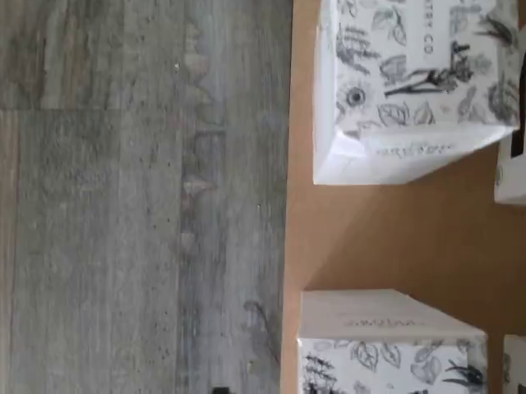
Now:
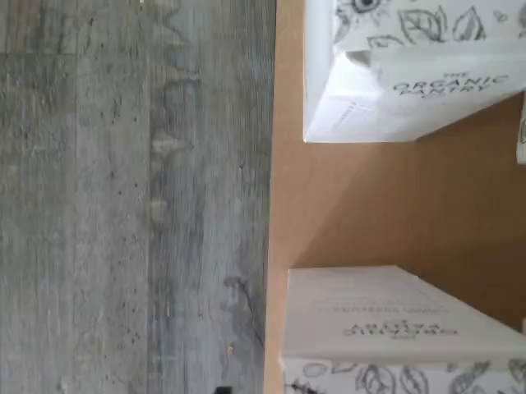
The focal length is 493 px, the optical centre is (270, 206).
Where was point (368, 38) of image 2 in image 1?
[357, 123]
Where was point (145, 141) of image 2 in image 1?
[177, 182]
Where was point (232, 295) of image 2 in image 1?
[251, 318]
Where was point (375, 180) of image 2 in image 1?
[374, 216]
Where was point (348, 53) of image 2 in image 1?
[344, 132]
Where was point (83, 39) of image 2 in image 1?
[126, 97]
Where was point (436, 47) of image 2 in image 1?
[402, 128]
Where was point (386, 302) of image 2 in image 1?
[378, 310]
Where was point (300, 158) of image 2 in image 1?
[310, 197]
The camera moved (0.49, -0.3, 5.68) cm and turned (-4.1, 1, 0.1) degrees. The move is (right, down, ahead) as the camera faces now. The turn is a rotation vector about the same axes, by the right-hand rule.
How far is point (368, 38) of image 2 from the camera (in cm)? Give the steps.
Match in image 1: (357, 123)
Lens distortion: small
Corrected for the turn = (357, 123) rotated by (4.1, -1, -0.1) degrees = (349, 86)
Parallax in y = 86 - 38 = 48 px
Pixels from centre = 86 - 206 = -120 px
Depth = (focal length * move down - pixels from centre * move ahead) / parallax = (493 * (-0.3) - (-120) * 5.68) / 48 = (-147.9 - (-681.6)) / 48 = 533.7 / 48 = 11.1 cm
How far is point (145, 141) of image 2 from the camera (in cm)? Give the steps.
Match in image 1: (177, 182)
Lens distortion: small
Corrected for the turn = (177, 182) rotated by (4.1, -1, -0.1) degrees = (167, 146)
Parallax in x = 167 - 145 = 22 px
Pixels from centre = 167 - 270 = -103 px
Depth = (focal length * move right - pixels from centre * move ahead) / parallax = (493 * 0.49 - (-103) * 5.68) / 22 = (241.57 - (-585.04)) / 22 = 826.61 / 22 = 37.6 cm
